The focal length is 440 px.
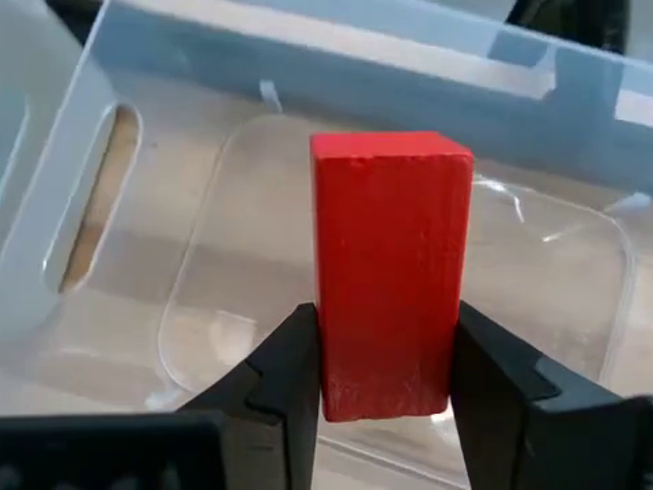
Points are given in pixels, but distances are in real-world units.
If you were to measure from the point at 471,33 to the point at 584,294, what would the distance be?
4.79 inches

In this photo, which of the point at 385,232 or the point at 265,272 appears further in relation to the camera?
the point at 265,272

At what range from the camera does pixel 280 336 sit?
0.278ft

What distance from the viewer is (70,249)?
0.634ft

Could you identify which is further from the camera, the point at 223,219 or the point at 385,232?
the point at 223,219

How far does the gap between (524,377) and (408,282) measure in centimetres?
2.8

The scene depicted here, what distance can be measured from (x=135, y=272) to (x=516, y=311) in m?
0.16

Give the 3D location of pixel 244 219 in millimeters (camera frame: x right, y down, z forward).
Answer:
(-36, -11, 192)

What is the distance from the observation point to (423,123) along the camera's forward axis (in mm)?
190

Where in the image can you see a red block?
(391, 233)

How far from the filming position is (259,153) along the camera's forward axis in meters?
0.20

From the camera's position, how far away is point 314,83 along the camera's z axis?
0.597 ft

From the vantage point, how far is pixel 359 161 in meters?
0.08

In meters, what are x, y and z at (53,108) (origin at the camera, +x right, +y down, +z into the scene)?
(-0.098, -0.049, 0.160)

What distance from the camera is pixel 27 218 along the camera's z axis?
16.0 cm

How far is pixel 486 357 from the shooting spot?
0.247ft

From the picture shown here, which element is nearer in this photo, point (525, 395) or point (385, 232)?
point (525, 395)

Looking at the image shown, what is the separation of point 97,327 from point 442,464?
154 millimetres
